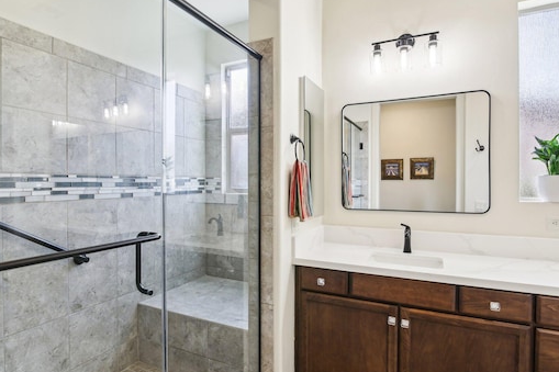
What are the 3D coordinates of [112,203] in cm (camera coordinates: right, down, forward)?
(-87, 9, 170)

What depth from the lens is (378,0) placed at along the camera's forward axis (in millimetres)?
2504

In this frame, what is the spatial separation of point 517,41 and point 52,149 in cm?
276

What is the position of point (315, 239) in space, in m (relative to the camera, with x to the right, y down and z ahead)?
(0.26, 0.40, 2.50)

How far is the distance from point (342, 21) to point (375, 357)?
233 cm

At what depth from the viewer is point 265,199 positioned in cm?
203

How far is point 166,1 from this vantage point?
1.50m

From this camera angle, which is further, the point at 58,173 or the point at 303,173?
the point at 303,173

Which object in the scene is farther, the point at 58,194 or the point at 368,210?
the point at 368,210

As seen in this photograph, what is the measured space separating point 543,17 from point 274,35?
5.74 feet

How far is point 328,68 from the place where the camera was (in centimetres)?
265

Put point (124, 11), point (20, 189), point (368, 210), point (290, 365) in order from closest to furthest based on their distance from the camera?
point (20, 189)
point (124, 11)
point (290, 365)
point (368, 210)

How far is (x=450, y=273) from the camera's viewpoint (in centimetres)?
180

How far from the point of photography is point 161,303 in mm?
1708

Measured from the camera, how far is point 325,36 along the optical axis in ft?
8.71

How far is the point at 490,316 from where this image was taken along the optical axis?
1721 mm

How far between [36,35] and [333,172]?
204cm

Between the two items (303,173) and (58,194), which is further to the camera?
(303,173)

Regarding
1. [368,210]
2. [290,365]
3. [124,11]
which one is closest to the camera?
[124,11]

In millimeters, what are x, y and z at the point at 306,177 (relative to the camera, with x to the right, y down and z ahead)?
(169, -56, 2125)

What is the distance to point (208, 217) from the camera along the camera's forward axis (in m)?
1.88

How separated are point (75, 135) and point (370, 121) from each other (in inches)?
76.2

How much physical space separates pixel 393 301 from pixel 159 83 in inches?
67.4
